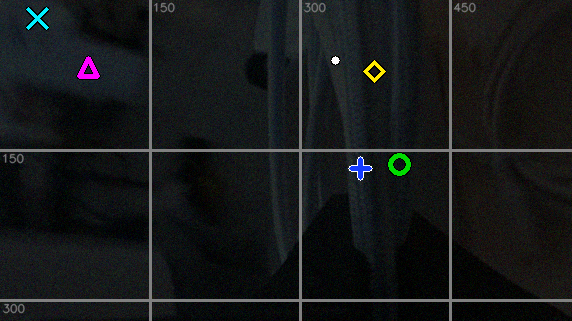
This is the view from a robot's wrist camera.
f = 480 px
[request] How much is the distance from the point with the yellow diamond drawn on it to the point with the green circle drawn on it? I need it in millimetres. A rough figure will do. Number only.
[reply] 17
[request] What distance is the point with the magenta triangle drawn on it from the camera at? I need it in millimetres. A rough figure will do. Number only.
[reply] 3840
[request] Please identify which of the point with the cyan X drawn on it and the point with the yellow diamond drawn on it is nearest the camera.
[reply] point with the yellow diamond drawn on it
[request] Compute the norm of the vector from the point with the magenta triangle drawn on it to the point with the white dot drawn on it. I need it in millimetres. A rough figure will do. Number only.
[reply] 4121
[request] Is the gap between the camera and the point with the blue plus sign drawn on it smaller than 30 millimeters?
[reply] no
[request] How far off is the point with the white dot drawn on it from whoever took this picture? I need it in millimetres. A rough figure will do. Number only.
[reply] 82
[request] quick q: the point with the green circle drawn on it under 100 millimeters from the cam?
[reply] yes
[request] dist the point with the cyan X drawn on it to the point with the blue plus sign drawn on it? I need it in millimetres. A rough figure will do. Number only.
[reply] 4141
